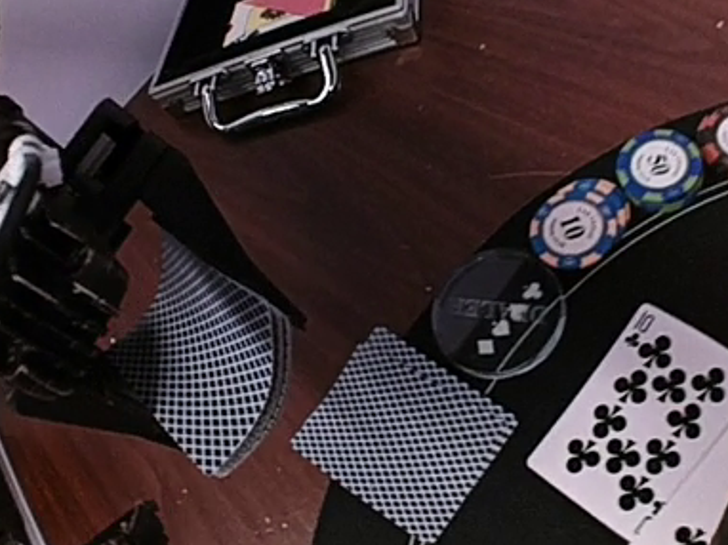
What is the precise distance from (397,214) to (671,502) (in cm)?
19.9

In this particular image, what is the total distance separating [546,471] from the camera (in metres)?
0.247

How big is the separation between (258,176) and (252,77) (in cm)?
7.3

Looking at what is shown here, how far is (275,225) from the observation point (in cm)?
37.9

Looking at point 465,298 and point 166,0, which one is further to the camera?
point 166,0

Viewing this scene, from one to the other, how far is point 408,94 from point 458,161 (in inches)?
2.63

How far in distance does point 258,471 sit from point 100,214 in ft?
0.556

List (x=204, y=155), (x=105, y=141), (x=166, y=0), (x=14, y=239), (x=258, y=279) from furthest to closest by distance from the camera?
(x=166, y=0)
(x=204, y=155)
(x=258, y=279)
(x=105, y=141)
(x=14, y=239)

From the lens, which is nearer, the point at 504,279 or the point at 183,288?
the point at 183,288

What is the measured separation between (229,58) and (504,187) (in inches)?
8.64

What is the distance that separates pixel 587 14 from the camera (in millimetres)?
348

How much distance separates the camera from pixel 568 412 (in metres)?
0.253

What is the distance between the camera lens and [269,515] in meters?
0.296

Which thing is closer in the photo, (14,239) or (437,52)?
(14,239)

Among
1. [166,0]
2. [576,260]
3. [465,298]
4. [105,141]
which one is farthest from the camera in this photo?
[166,0]

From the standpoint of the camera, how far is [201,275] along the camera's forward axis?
0.217 m

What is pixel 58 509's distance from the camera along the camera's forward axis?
356 mm

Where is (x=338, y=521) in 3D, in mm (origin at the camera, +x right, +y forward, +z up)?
(-13, 277, -111)

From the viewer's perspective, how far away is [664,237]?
0.876 ft

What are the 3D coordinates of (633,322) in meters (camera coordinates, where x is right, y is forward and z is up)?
(0.113, 0.255, -0.023)

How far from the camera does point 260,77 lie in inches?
16.25

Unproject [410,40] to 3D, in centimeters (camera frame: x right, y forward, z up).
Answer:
(2.9, 39.8, 14.9)

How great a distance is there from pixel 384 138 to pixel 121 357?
20.5cm
